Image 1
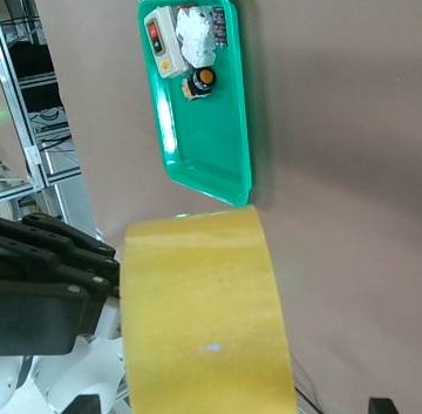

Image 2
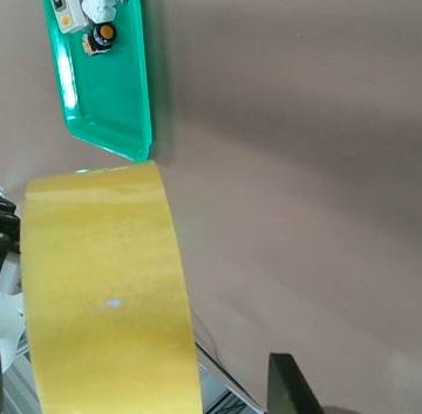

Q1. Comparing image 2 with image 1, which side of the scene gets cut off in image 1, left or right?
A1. right

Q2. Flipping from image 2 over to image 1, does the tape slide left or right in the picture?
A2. right

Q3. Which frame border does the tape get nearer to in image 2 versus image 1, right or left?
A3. left

